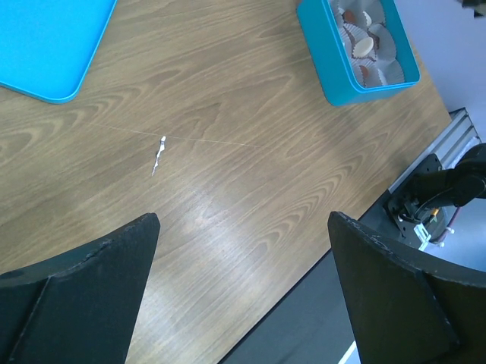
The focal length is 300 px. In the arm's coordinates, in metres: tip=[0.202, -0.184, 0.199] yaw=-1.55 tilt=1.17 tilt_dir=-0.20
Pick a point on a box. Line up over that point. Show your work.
Box: at (334, 83)
Where the gripper would land: (161, 239)
Error right in the picture ≈ 0.242 m
Error up in the picture ≈ 0.239 m
Picture right, in the arm's axes = (cos(yaw), sin(yaw)) = (cos(-1.55), sin(-1.55)) = (0.021, -1.000)
Picture up, in the arm's axes = (-sin(yaw), cos(yaw)) = (1.000, 0.021)
Move = error right × picture right + error up × picture up = 0.242 × (0.021, -1.000) + 0.239 × (1.000, 0.021) = (0.244, -0.237) m
New position = tip + move = (0.202, -0.184) + (0.244, -0.237) = (0.446, -0.421) m
Length of the move = √(0.244² + (-0.237)²) = 0.340 m
Lined up already (within 0.02 m)? 0.340 ≥ 0.02, so no
